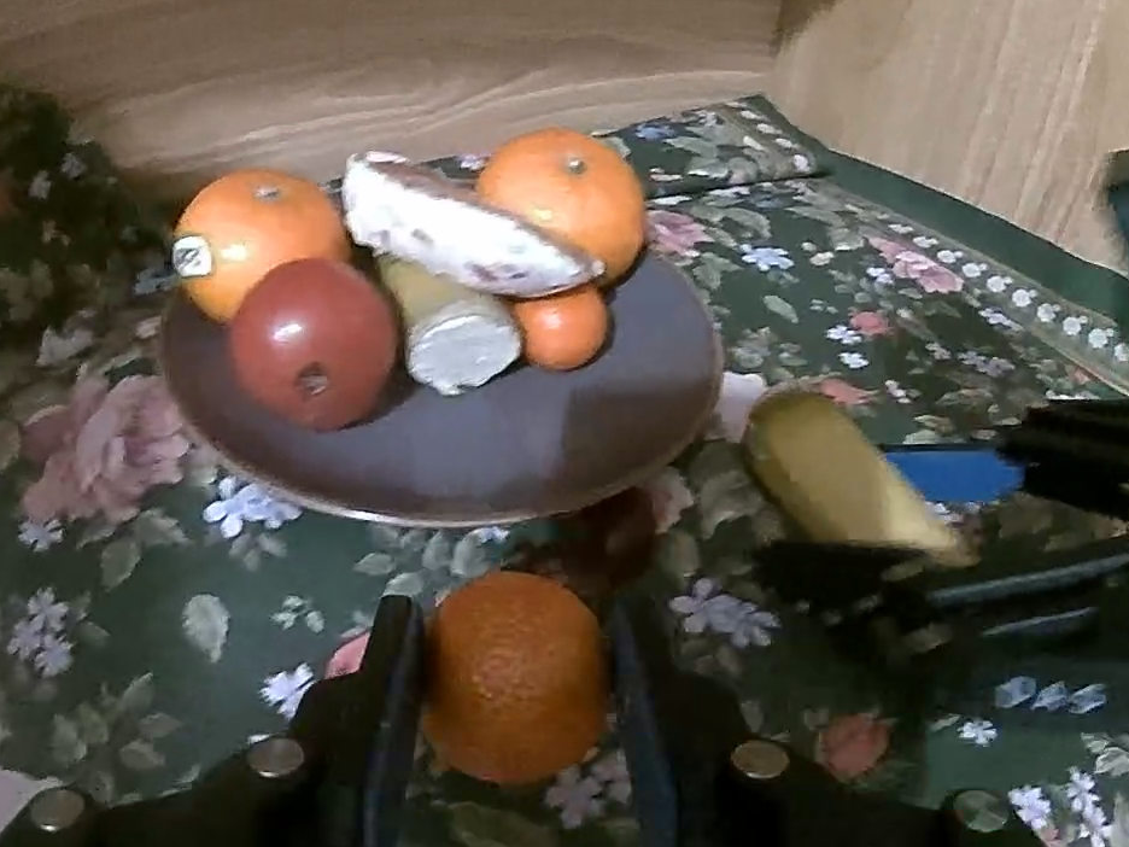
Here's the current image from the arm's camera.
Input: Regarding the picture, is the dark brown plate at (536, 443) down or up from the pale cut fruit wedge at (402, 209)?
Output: down
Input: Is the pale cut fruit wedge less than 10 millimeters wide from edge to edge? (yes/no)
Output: no
